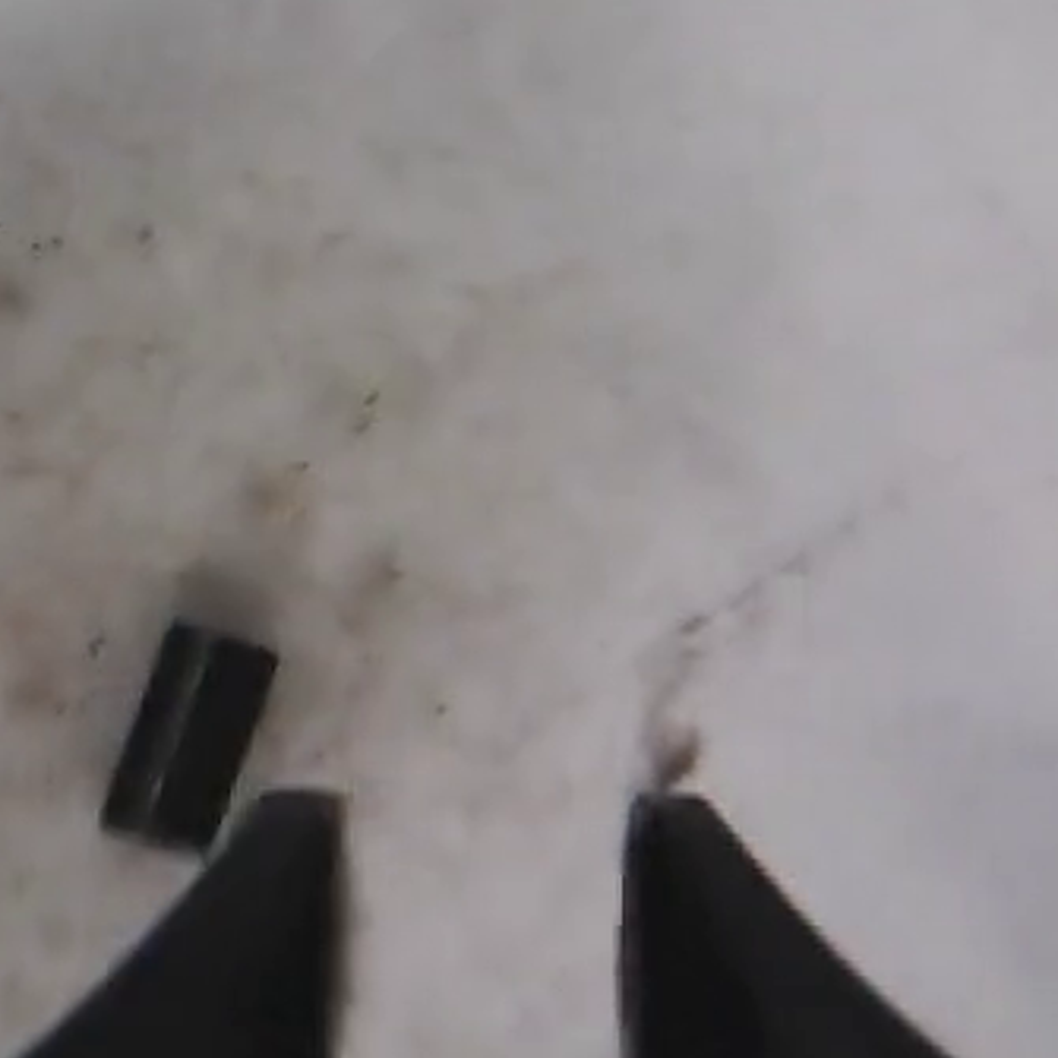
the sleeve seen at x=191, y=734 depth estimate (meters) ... 0.245
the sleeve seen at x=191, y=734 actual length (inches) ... 1.4
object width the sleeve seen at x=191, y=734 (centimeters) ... 2.0
